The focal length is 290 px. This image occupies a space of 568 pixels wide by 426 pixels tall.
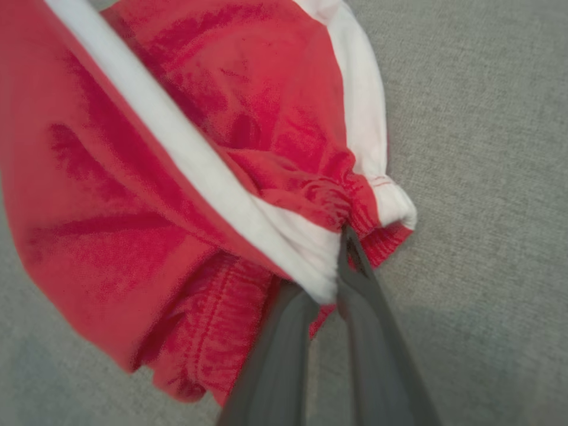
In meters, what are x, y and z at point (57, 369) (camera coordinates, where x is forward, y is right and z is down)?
(0.142, -0.105, 0.073)

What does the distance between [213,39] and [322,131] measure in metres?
0.084

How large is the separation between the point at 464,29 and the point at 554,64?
0.150ft

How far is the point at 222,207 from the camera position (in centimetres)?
8.2

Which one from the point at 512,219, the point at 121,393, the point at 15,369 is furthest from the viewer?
the point at 15,369

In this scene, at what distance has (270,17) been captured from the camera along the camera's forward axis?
0.498 ft

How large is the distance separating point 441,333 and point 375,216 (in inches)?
1.93

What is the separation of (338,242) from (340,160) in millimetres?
39

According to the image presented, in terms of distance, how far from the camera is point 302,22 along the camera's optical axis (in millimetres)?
146

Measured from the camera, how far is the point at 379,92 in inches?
4.88

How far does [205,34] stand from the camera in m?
0.153

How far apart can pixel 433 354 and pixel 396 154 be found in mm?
79

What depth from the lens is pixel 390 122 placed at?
0.417 ft

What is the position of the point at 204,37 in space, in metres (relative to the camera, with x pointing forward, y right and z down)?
(0.152, -0.040, -0.089)

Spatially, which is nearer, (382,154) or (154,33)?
(382,154)

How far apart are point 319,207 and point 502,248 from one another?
72 mm

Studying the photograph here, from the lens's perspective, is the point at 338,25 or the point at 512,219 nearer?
the point at 512,219

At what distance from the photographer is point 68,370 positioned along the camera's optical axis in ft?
0.458

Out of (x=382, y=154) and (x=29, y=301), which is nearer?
(x=382, y=154)

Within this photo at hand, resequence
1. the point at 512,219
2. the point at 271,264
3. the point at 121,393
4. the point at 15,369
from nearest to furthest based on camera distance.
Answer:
the point at 271,264 → the point at 512,219 → the point at 121,393 → the point at 15,369

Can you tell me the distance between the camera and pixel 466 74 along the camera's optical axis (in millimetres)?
126

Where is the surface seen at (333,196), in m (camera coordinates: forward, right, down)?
(0.089, 0.015, -0.005)

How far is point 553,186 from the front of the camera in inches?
3.90
